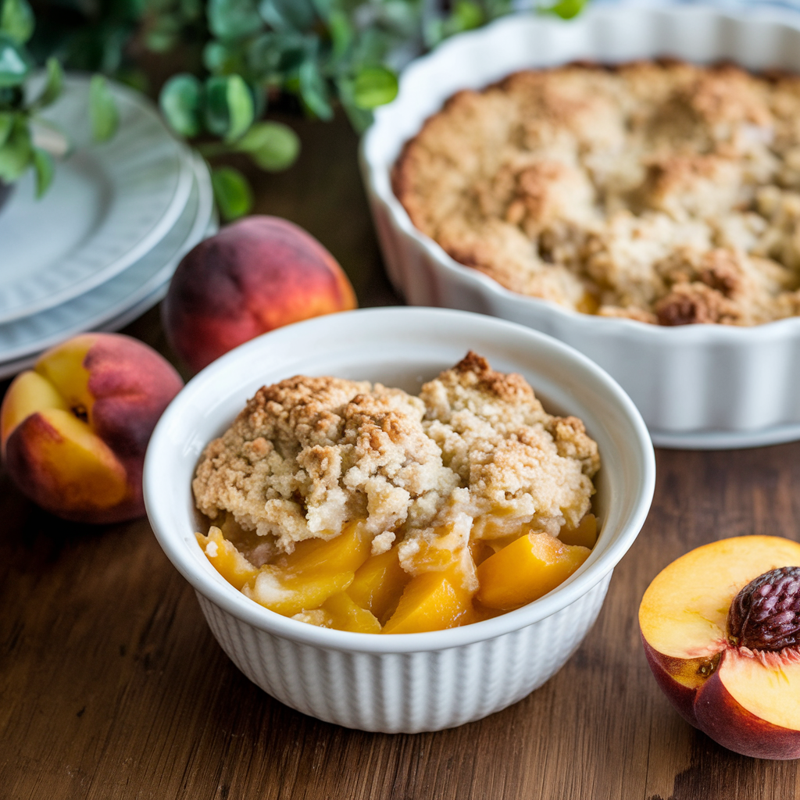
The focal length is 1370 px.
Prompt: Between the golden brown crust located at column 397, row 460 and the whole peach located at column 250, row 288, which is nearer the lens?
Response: It looks like the golden brown crust is nearer.

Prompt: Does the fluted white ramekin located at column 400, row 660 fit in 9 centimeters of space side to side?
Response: No

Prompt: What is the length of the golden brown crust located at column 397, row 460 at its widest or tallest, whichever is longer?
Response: About 9.9 centimeters, I think.

